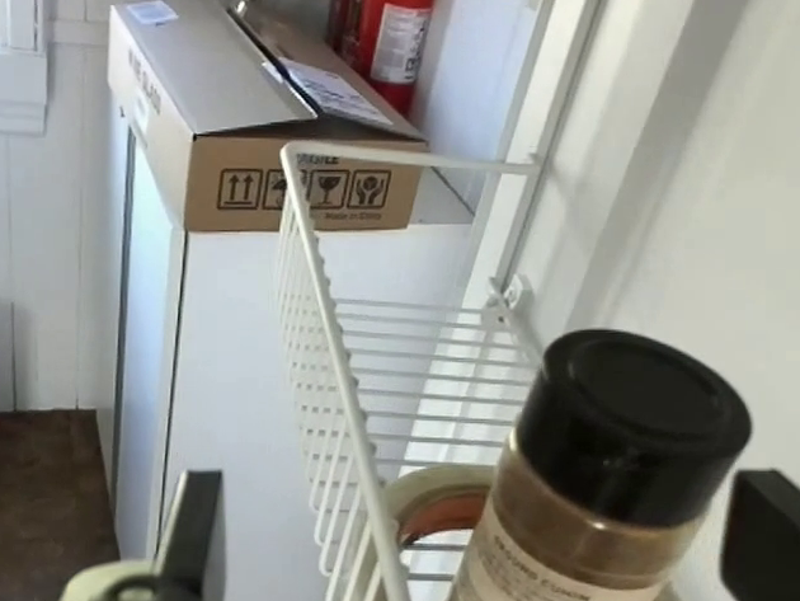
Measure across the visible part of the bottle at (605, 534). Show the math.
Physical span ≈ 4.3 cm
Endpoints: (490, 484), (674, 564)
Span in pixels = √((674 - 490)² + (564 - 484)²) = 201 px
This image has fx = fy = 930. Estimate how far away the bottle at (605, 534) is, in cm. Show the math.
Distance from the camera = focal length · physical span / span in pixels = 930 · 4.3 / 201 = 19.9 cm
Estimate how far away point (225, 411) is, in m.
1.164
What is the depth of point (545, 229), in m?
0.402
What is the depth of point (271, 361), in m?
1.144
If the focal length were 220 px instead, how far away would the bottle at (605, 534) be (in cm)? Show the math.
Distance from the camera = focal length · physical span / span in pixels = 220 · 4.3 / 201 = 4.7 cm
